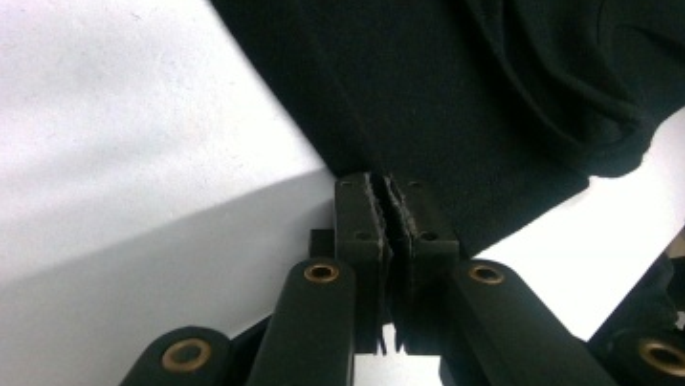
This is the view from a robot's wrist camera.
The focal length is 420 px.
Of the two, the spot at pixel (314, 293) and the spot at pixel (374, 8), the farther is the spot at pixel (374, 8).
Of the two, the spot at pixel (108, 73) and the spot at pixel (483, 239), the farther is the spot at pixel (483, 239).
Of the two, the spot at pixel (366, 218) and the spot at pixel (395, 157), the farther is the spot at pixel (395, 157).
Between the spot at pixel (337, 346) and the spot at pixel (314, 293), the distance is 1.2 cm.
